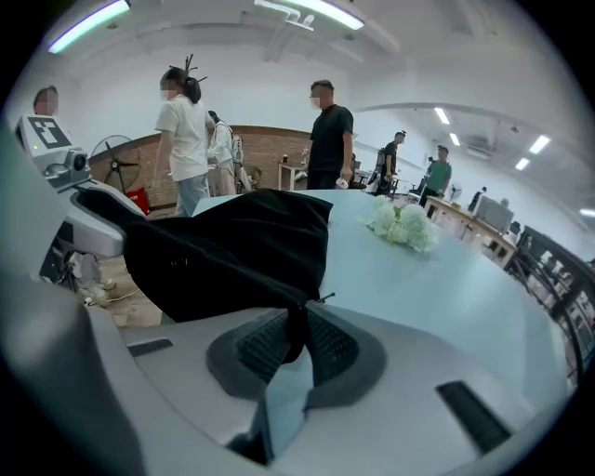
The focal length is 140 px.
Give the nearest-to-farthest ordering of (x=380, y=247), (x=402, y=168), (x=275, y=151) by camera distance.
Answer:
(x=380, y=247), (x=275, y=151), (x=402, y=168)

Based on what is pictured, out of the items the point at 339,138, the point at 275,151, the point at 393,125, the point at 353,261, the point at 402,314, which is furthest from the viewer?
the point at 393,125

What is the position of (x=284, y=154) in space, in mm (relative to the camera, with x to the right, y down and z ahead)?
(-304, -1671, 2681)

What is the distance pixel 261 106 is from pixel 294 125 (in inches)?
28.27

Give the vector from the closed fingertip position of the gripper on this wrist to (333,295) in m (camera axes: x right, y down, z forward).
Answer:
(0.051, 0.023, 0.061)

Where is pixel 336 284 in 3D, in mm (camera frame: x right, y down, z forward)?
(51, 68, 184)

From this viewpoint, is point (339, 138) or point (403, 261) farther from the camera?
point (339, 138)

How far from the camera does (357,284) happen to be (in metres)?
0.185

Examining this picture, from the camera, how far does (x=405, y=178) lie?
4256 millimetres

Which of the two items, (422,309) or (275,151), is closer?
(422,309)

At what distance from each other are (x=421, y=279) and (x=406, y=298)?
0.226ft

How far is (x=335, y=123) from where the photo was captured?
1046mm

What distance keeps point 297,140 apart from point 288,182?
91.9 cm

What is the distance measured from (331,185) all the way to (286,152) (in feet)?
6.276

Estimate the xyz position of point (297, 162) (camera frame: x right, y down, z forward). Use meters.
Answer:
(-0.036, -1.559, 2.805)

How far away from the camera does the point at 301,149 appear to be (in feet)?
8.970

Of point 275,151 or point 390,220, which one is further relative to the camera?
point 275,151

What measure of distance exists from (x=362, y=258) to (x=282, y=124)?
3.033m

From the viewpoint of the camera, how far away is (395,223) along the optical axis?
0.286 metres

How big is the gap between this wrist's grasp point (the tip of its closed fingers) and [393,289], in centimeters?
16.5

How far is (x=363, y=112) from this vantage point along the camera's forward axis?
2594mm

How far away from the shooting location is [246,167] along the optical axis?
2542 mm

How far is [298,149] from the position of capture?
2.715 meters

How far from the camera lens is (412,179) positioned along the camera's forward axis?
14.559 feet

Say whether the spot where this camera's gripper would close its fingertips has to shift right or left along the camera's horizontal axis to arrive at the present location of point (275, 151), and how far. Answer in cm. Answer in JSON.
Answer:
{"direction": "left", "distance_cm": 45.8}

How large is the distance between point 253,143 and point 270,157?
0.430 meters

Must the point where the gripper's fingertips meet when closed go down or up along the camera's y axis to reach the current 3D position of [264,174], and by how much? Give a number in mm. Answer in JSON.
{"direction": "up", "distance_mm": 1325}
